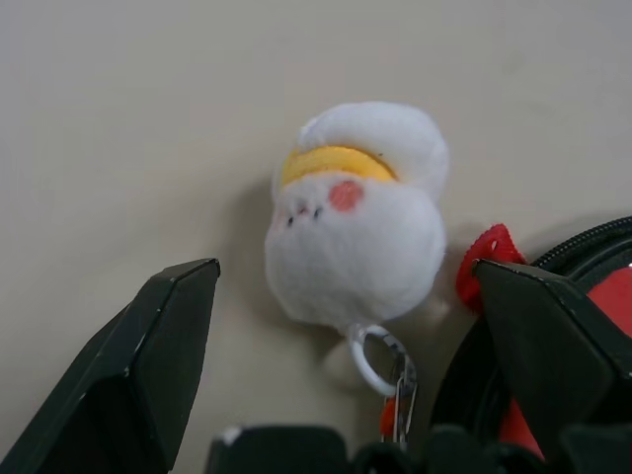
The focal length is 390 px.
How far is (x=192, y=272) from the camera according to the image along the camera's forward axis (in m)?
0.093

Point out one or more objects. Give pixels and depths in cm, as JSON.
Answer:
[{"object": "plush keychain", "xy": [357, 225], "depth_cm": 9.5}]

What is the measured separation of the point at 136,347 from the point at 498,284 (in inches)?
3.17

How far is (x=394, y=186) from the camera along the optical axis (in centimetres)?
10.1

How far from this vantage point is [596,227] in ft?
0.394

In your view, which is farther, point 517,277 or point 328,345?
point 328,345

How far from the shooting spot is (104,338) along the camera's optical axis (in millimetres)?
65

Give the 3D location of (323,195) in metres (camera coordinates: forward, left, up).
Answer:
(0.101, -0.002, 0.012)

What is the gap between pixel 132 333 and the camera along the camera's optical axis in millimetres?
64

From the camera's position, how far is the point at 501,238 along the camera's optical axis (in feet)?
0.396

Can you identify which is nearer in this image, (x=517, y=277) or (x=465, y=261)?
(x=517, y=277)

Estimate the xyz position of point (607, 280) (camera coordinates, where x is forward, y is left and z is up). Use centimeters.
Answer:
(11.3, -8.5, -1.2)

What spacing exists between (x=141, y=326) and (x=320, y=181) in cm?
5.7

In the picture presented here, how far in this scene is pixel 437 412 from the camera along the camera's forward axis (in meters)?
0.106

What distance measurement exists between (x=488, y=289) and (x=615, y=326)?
34mm

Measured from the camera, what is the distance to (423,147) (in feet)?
0.348
